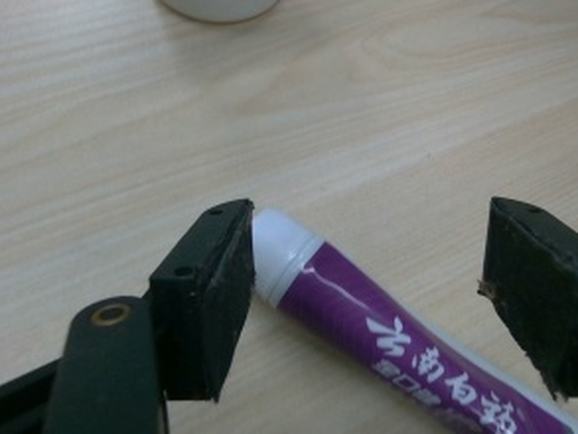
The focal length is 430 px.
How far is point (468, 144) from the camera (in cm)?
20.4
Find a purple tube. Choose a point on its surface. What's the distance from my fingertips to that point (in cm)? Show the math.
Where the fingertips would meet: pixel (373, 225), depth ~ 11.4 cm
Purple tube: pixel (312, 283), depth ~ 13.5 cm
Forward = object depth - fingertip depth = 13.5 - 11.4 = 2.1 cm
Right of the fingertips ~ -1.7 cm
Down from the fingertips ~ 1.9 cm
Straight-line distance = sqrt(forward**2 + right**2 + down**2) = sqrt(2.1**2 + (-1.7)**2 + 1.9**2) = 3.3 cm
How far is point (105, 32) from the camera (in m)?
0.193
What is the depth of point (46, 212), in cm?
15.7
